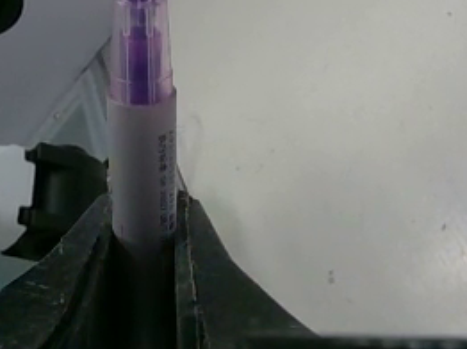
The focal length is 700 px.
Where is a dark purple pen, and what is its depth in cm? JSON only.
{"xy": [143, 93], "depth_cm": 10.9}
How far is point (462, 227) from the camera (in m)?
0.404
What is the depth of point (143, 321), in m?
0.129
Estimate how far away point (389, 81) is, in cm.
48.4
